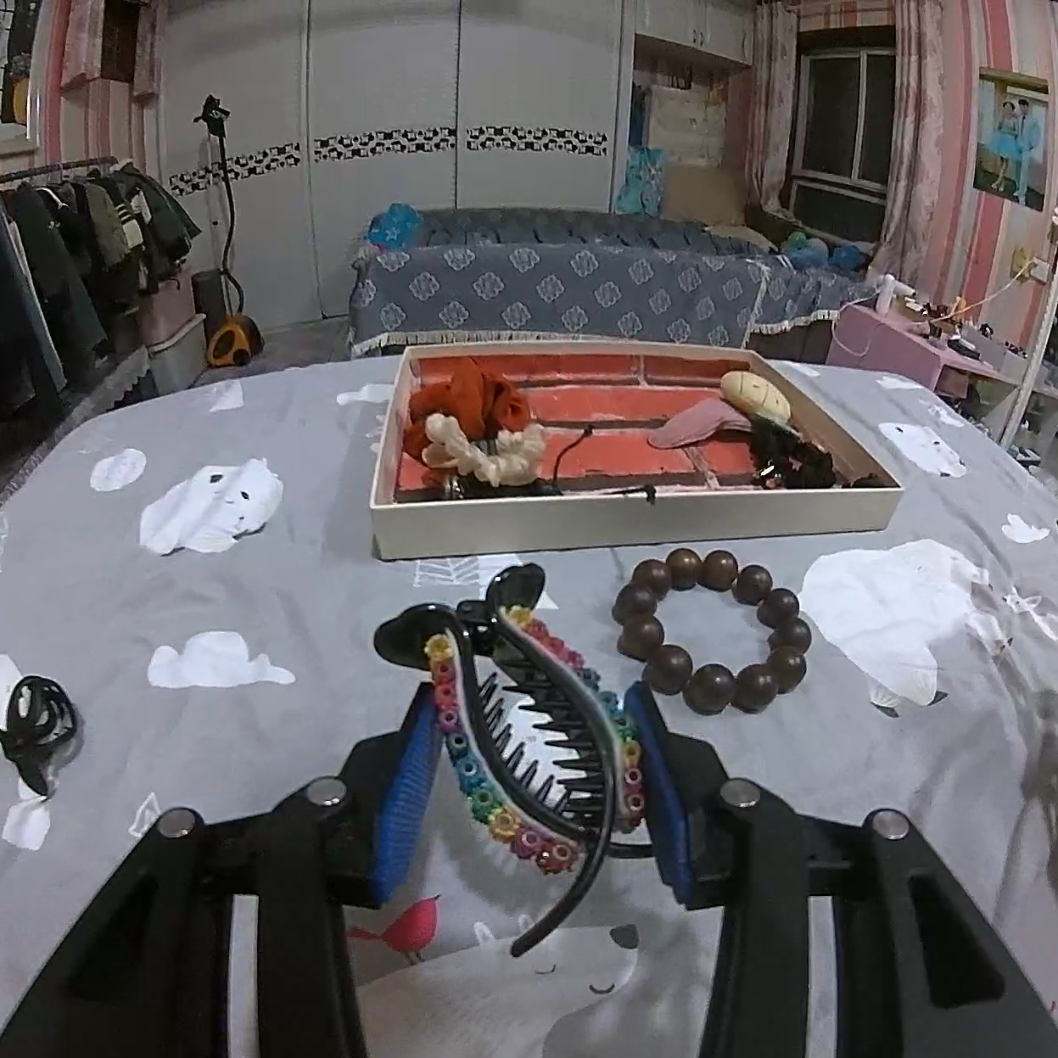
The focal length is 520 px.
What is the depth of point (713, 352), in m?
0.46
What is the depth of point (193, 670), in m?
0.21
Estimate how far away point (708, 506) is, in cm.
27.0
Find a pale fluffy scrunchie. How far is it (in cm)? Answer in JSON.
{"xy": [517, 457], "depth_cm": 28.9}
